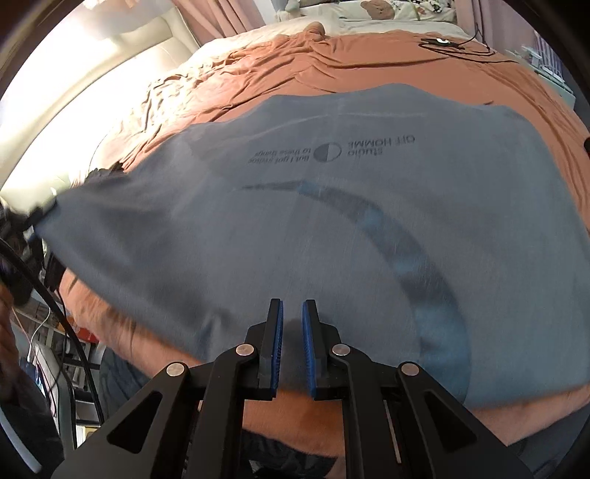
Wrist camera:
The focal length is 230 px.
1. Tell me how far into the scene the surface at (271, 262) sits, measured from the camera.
The camera is 15.2cm from the surface at (271, 262).
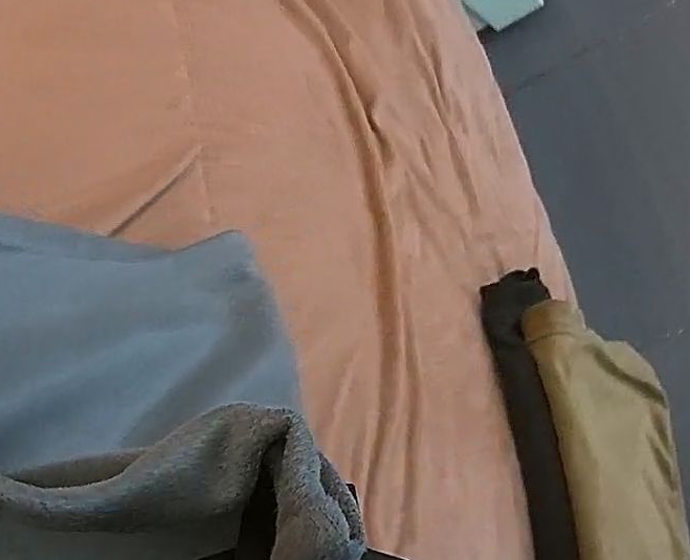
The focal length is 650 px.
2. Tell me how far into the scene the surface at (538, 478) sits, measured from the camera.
The camera is 41.2cm from the surface at (538, 478).
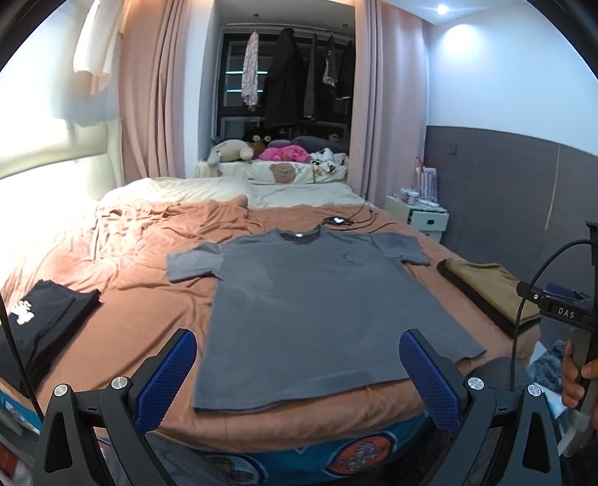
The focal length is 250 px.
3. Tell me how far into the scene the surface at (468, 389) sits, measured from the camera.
The camera is 5.6cm from the surface at (468, 389).
